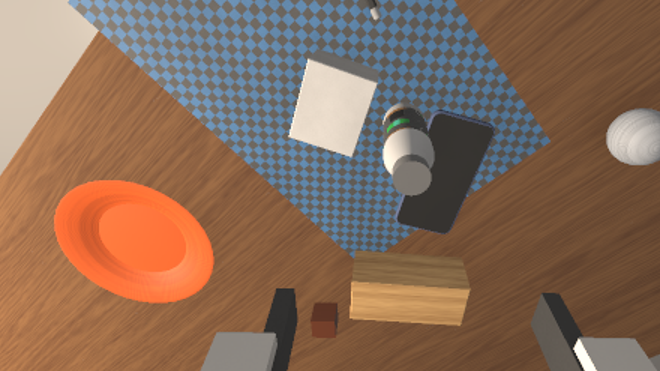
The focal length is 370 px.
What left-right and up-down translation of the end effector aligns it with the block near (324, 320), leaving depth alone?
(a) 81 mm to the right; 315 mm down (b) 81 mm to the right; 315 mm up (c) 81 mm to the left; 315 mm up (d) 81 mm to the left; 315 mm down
(d)
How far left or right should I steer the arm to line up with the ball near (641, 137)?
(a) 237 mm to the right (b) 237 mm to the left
(a)
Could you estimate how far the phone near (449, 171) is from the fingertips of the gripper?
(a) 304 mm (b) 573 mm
(a)
